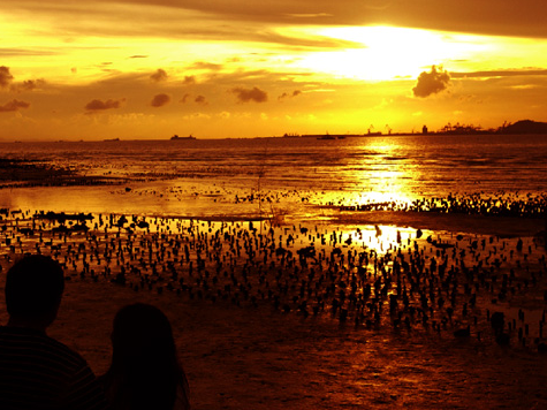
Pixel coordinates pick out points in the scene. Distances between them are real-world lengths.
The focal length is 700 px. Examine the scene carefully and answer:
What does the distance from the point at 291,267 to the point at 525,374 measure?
27.8 ft

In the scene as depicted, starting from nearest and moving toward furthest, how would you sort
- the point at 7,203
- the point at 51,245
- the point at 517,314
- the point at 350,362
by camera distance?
the point at 350,362, the point at 517,314, the point at 51,245, the point at 7,203

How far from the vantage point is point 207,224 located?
93.5 feet

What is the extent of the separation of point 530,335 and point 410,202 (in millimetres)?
27239

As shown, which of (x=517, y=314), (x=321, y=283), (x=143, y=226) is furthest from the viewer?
(x=143, y=226)

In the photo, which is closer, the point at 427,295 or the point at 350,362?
the point at 350,362

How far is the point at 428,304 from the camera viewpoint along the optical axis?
575 inches

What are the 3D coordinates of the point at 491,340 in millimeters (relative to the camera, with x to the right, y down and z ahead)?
(3812, 2372, 12268)

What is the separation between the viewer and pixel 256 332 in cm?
1281

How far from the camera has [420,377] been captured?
1056 cm

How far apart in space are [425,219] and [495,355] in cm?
1957

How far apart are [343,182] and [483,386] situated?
4879 cm

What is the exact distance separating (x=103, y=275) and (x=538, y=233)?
15.9 metres

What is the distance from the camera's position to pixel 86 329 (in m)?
12.7

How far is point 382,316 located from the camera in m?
13.9

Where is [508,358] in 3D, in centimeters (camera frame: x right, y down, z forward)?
(380, 249, 1134)

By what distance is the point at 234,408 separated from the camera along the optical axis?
9395mm

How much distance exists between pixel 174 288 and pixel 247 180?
44.5 m

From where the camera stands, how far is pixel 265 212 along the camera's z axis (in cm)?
3353

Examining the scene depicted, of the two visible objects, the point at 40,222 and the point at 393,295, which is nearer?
the point at 393,295

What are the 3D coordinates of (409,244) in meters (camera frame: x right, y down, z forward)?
(4.43, 1.30, 22.77)

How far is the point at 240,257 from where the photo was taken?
787 inches
